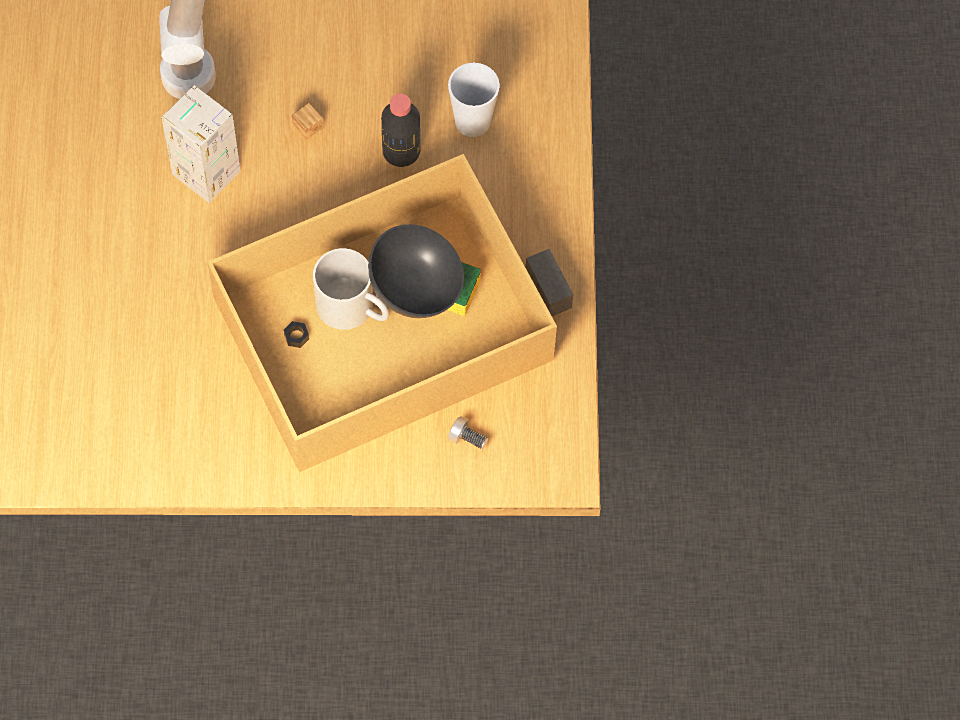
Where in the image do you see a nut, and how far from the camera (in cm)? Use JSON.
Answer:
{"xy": [296, 327], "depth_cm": 389.1}

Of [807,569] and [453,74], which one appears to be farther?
[807,569]

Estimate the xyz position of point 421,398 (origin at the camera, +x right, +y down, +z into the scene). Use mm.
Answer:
(-82, 54, 3785)

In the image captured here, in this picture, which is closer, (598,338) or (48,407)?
(48,407)

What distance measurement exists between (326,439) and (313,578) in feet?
3.30

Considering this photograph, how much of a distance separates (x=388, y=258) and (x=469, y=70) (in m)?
0.32

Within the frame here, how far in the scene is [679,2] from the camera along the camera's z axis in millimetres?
5194

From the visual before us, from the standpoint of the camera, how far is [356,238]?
3.96 meters

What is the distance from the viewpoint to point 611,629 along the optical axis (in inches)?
184.70

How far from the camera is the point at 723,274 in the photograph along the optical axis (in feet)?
16.29

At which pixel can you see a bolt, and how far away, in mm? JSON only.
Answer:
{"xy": [466, 433], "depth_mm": 3815}

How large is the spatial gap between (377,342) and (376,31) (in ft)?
1.69

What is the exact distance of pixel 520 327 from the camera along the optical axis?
12.822 feet

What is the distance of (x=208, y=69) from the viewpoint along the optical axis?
13.229 feet

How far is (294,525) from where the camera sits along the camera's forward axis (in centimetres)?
475.8

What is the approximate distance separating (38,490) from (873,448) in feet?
5.50

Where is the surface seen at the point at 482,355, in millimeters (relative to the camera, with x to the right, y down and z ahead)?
(3, -6, 3762)

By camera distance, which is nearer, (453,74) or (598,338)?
(453,74)

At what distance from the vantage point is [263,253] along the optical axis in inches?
151.89
